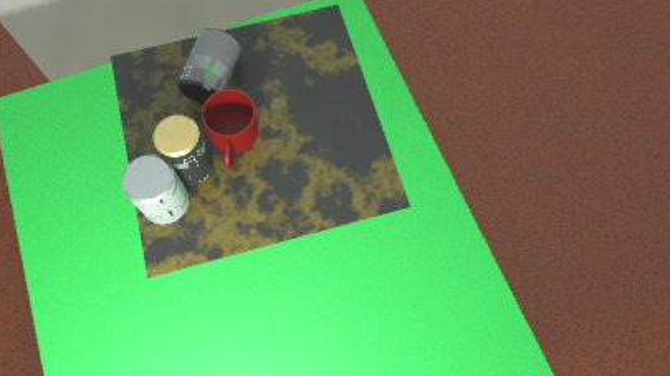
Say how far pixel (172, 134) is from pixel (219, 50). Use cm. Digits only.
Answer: 18.9
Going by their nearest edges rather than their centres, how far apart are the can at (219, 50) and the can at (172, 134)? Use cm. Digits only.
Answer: 7.7
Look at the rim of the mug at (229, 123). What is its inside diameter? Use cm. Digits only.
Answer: 7.7
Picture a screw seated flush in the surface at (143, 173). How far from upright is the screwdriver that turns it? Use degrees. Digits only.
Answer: 0
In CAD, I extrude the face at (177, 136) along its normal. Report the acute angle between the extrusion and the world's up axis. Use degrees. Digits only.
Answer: 0
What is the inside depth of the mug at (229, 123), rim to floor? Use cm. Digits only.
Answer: 6.5
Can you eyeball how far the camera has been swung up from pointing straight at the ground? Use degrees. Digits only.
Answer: 20
